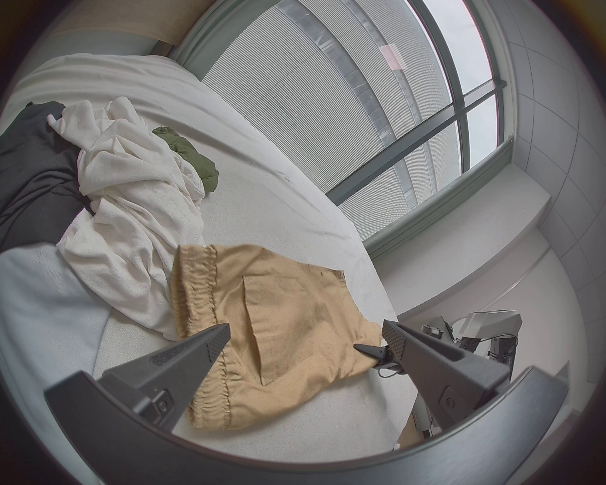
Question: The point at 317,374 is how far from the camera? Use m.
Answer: 0.19 m

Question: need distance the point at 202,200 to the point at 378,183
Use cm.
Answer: 148 cm

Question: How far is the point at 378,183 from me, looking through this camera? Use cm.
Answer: 136 cm

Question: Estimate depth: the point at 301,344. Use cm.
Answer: 22 cm

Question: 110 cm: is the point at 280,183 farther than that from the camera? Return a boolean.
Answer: false

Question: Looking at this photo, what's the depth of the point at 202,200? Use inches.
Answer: 10 in

